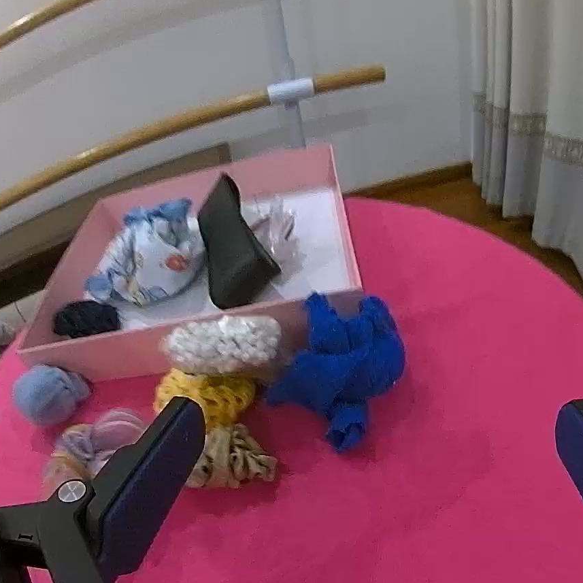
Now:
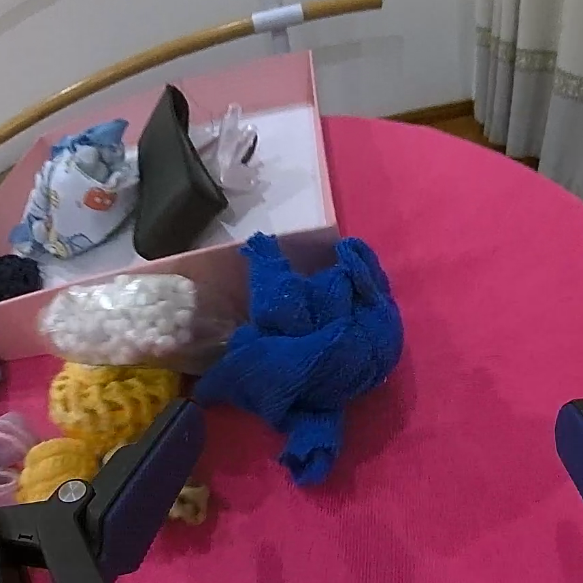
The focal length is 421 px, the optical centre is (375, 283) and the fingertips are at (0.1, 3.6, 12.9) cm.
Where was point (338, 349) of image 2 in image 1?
[365, 363]
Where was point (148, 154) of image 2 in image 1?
[210, 227]
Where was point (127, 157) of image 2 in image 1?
[190, 228]
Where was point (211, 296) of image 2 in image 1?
[284, 332]
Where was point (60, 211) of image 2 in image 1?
[144, 269]
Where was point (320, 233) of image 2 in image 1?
[352, 293]
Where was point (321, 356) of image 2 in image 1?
[354, 367]
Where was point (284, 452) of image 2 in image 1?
[329, 430]
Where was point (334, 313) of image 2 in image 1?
[362, 341]
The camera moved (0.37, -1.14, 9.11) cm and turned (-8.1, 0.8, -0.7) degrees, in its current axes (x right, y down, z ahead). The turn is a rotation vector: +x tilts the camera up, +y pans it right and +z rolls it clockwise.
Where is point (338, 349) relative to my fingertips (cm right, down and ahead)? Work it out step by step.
In image 1: (365, 363)
Lens distortion: small
With the camera's turn undone = (365, 363) rotated by (8.1, -0.8, 0.7) degrees = (359, 302)
Shift in y = 302 - 349 = -47 px
Pixels from centre = 302 - 283 = 19 px
Depth = (focal length · move down - pixels from centre · move ahead) / shift = (421 · (-1.14) - 19 · 9.11) / (-47) = (-479.94 - 173.09) / (-47) = -653.03 / (-47) = 13.9 cm
Right of the camera = (x - centre x) · depth / focal length = (338 - 375) · 13.9 / 421 = -1.2 cm
Down from the camera = (y - centre y) · depth / focal length = (349 - 283) · 13.9 / 421 = 2.2 cm
From the fingertips = (right, down, depth) - fingertips = (-1.2, 2.2, 13.9) - (0.1, 3.6, 12.9) = (-1.3, -1.4, 1.0) cm
Between the fingers? maybe
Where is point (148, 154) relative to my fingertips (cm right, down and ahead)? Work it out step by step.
In image 1: (210, 227)
Lens distortion: too large to triangulate
Depth ≈ 23.0 cm
Right of the camera ≈ -14.4 cm
Down from the camera ≈ -8.2 cm
From the fingertips = (right, down, depth) - fingertips = (-14.4, -8.2, 23.0) - (0.1, 3.6, 12.9) = (-14.5, -11.8, 10.1) cm
Between the fingers? no
